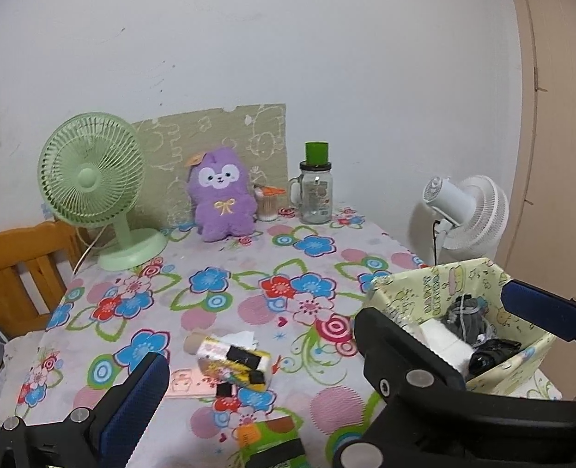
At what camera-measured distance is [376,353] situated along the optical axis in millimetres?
75

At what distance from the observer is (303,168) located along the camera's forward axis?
24.45 inches

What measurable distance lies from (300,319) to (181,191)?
18.62 inches

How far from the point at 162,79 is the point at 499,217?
3.071 ft

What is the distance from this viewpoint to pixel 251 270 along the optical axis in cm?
48.9

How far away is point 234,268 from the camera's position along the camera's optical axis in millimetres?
499

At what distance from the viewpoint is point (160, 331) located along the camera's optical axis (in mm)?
354

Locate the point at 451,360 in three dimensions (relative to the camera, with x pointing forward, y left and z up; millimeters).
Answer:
(247, -178, -129)

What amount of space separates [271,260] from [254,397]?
0.941 ft

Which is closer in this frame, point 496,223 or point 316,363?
point 316,363

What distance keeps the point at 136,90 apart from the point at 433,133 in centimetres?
87.4

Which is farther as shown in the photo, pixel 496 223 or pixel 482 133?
pixel 482 133

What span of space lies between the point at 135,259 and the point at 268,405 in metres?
0.423

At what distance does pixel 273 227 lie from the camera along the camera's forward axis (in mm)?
653

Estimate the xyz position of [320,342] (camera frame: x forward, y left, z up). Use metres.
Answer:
(0.333, -0.041, -0.134)

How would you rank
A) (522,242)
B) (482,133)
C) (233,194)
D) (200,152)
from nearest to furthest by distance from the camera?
(233,194), (200,152), (482,133), (522,242)

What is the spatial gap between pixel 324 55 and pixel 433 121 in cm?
42.2

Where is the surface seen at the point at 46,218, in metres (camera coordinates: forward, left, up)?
(0.557, 0.640, 0.069)

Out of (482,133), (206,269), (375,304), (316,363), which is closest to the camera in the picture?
(375,304)

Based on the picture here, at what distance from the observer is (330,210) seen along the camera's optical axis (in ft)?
2.149

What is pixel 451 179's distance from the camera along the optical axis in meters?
0.915

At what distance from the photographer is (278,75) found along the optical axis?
634 mm

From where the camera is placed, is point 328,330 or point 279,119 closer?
point 328,330
